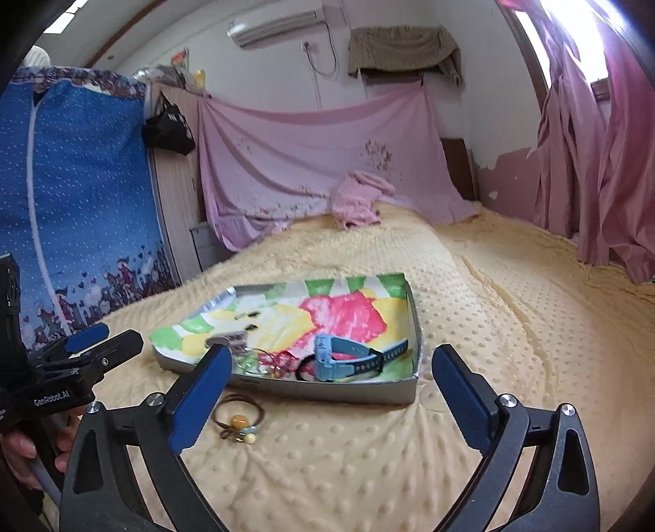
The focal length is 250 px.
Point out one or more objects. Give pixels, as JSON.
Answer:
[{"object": "blue watch", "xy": [344, 361]}]

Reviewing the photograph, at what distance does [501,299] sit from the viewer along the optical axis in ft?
1.47

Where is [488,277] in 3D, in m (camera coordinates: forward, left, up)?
(0.540, -0.401, -0.003)

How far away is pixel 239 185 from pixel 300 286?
129.0cm

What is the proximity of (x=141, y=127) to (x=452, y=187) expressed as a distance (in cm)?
194.9

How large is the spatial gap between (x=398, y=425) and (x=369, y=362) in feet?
0.25

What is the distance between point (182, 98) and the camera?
1255 mm

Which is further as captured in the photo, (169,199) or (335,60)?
(335,60)

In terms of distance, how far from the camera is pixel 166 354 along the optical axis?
0.978ft

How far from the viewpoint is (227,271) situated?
2.292 feet

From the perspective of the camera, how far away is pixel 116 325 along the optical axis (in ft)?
1.25

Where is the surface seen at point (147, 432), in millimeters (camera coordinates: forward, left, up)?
(47, 52, -44)

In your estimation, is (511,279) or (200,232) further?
(200,232)

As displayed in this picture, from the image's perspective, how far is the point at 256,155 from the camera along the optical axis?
1535 mm

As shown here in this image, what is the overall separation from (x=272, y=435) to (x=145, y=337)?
1.117ft

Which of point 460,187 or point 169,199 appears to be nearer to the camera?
point 169,199

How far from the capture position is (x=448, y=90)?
4.280ft

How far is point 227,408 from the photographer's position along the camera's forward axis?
22.2 centimetres
